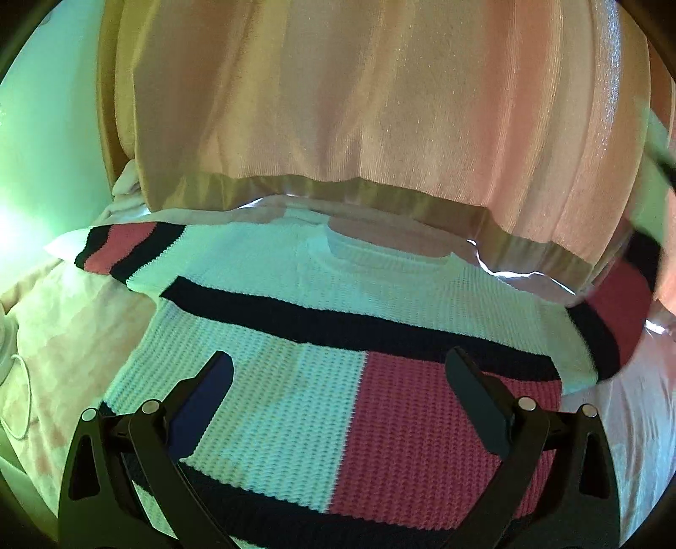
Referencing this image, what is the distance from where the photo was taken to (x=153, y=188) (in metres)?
0.37

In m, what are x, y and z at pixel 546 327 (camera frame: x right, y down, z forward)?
(0.320, 0.079, 0.299)

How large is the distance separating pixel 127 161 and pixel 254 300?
0.47 metres

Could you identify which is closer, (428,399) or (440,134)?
(428,399)

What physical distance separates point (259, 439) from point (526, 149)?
0.47 meters

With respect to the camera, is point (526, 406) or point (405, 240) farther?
point (405, 240)

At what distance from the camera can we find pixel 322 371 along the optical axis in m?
0.23

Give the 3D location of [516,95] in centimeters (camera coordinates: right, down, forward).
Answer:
(27.1, -27.4, 25.2)

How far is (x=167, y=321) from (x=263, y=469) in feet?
0.59

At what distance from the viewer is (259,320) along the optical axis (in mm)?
259

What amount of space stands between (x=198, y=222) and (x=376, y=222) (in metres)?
0.31

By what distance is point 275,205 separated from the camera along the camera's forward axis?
0.46 metres

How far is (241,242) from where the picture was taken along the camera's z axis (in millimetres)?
361

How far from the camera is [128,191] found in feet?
1.26

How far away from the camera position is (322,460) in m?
0.16

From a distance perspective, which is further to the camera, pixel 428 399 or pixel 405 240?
pixel 405 240

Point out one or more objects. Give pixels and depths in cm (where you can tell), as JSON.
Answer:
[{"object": "green wall", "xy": [47, 148]}, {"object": "white cable", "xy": [29, 397]}, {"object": "pink bed cover", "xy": [76, 338]}, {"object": "peach curtain", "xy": [380, 106], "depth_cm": 32.4}, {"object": "knitted sweater", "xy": [321, 406], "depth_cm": 20.0}]

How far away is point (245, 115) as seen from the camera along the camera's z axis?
33.4 centimetres
